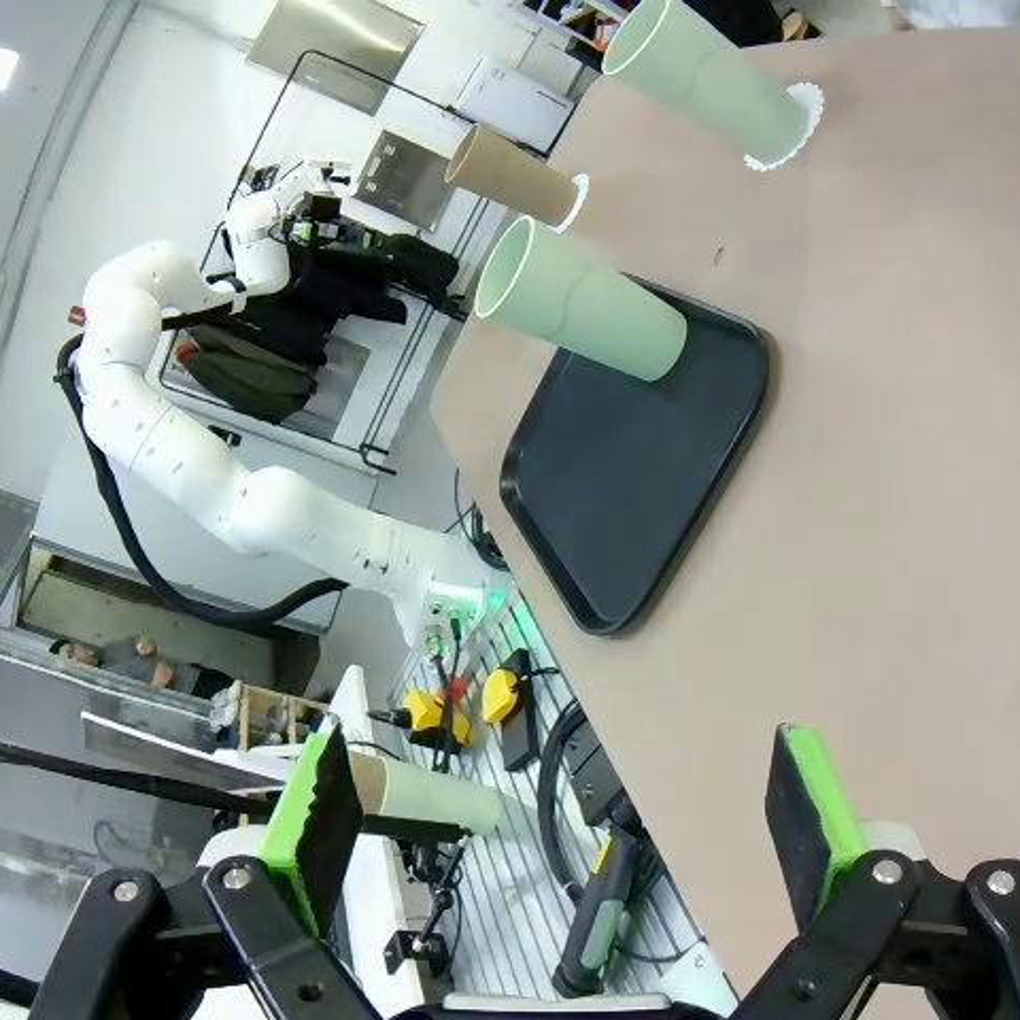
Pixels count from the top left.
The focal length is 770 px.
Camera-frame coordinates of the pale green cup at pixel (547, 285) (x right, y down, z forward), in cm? (0.3, -18.0, 54.2)
